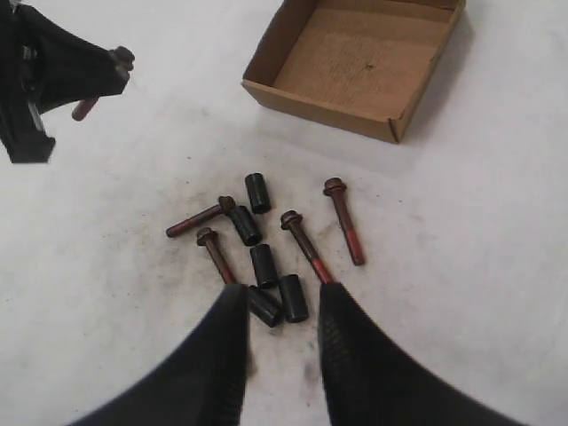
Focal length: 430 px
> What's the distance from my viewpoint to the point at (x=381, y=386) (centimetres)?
7.0 centimetres
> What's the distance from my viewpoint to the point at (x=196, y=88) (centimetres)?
48.4 centimetres
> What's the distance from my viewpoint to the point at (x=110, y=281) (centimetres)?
42.7 centimetres
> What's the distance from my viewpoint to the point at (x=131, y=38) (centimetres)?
56.0 centimetres
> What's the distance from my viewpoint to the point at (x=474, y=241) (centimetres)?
31.9 centimetres
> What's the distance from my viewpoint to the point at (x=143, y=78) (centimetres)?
52.2 centimetres
